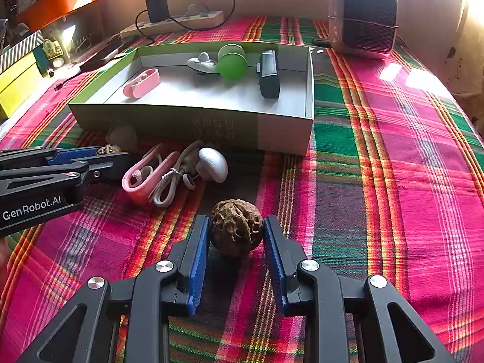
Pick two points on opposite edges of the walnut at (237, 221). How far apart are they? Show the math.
Actual size ≈ 2.9 cm
Endpoints: (237, 256), (238, 199)
Apparent size = √((238 − 237)² + (256 − 199)²) = 57 px
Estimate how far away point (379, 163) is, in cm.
15.8
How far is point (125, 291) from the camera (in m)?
0.064
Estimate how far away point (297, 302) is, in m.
0.062
